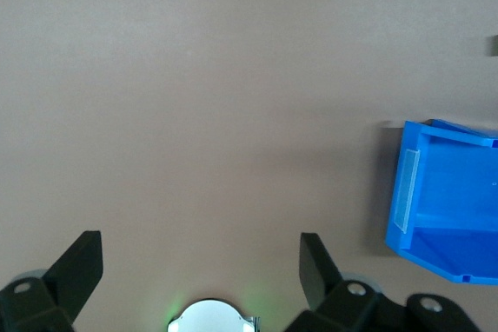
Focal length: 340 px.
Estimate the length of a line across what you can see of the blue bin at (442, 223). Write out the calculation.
True span: about 26.4 cm
Opposite edges: (441, 120), (441, 275)
Span in the image = 275 - 120 = 155 px
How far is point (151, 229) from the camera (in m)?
0.685
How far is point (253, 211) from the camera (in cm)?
66.9
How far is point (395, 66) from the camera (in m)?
0.601
